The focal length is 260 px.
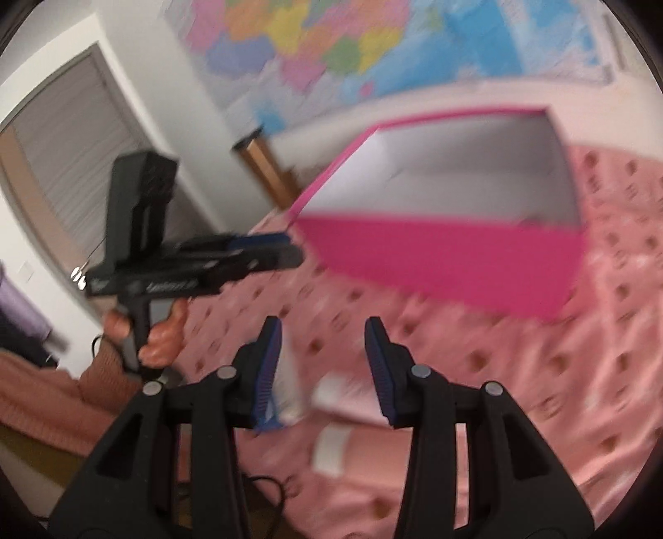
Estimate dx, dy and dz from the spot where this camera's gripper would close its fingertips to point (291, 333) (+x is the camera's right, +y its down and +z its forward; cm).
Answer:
(-3.8, 5.6, 18.2)

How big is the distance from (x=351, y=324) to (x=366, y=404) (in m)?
0.111

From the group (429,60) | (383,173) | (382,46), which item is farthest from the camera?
(383,173)

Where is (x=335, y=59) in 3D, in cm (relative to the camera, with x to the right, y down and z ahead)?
(2.5, -35.5, 34.9)

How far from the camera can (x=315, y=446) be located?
18.8 centimetres

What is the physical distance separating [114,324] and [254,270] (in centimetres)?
12.2

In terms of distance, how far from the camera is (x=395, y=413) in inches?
2.57

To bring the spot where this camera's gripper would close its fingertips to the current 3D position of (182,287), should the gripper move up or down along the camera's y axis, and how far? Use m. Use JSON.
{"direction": "up", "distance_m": 0.019}

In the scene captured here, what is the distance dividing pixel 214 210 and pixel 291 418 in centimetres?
142.6

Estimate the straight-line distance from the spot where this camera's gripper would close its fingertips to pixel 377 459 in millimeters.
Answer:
124

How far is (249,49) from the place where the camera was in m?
0.416

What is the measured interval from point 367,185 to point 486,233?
269 mm

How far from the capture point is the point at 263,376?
0.267ft

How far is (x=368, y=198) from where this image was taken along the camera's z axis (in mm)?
391

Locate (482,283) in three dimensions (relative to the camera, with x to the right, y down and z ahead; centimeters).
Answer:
(13.0, 1.9, 17.6)

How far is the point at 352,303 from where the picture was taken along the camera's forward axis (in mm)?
301

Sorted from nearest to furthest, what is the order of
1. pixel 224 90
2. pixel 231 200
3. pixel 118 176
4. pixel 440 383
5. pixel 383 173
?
pixel 440 383 → pixel 118 176 → pixel 383 173 → pixel 224 90 → pixel 231 200

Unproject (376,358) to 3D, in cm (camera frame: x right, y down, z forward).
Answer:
(2.2, 3.9, 9.4)

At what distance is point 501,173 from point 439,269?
0.800ft

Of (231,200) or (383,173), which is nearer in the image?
(383,173)

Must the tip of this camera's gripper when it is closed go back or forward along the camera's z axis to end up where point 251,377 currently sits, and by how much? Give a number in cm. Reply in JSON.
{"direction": "back", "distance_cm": 5.3}

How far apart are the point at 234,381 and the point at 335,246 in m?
0.216

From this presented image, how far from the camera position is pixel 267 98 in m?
0.519

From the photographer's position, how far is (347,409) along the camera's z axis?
0.180 m

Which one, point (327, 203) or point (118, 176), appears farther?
point (327, 203)

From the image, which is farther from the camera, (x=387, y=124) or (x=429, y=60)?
(x=387, y=124)

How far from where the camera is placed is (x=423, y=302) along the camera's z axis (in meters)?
0.252
